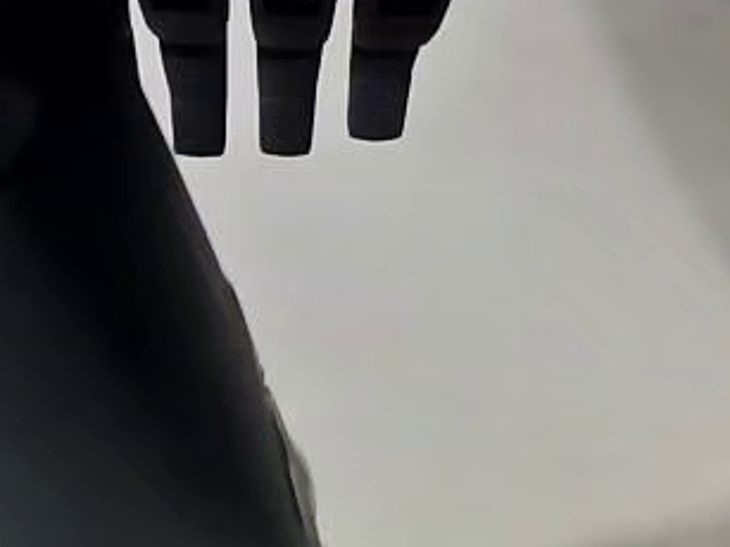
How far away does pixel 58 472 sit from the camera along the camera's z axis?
7.7 cm

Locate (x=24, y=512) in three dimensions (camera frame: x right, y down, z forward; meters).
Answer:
(-0.039, 0.027, 0.080)

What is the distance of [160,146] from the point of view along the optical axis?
0.234 feet

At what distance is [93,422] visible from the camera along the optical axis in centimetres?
7.5

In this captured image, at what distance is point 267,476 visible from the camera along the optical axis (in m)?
0.101

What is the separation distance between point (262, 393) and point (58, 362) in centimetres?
3.4

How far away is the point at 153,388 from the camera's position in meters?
0.077

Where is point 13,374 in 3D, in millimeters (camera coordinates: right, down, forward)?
(-34, 10, 67)

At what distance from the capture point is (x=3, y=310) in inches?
2.48

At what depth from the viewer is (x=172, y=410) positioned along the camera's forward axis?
0.081 metres

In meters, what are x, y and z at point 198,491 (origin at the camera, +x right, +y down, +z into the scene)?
(-0.021, 0.027, 0.090)

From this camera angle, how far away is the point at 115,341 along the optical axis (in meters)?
0.071

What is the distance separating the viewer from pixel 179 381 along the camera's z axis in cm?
8.0

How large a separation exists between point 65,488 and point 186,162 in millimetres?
226

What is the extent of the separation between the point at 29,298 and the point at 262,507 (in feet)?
0.167
